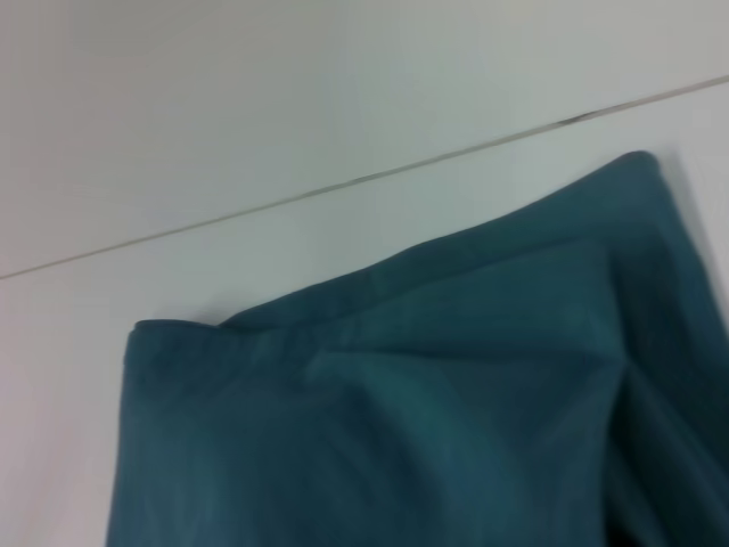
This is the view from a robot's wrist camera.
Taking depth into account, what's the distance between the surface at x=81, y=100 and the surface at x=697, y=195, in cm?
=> 46.9 centimetres
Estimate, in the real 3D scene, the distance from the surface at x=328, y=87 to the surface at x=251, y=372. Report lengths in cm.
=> 17.4 centimetres
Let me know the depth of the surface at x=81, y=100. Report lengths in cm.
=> 55.1 centimetres
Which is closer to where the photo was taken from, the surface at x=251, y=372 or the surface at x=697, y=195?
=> the surface at x=697, y=195
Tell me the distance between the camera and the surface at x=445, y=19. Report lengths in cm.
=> 37.1 centimetres
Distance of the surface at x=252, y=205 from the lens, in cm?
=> 39.0 centimetres
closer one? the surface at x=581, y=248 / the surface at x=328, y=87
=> the surface at x=581, y=248
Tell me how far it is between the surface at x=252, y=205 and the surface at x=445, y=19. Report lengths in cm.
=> 14.6 centimetres
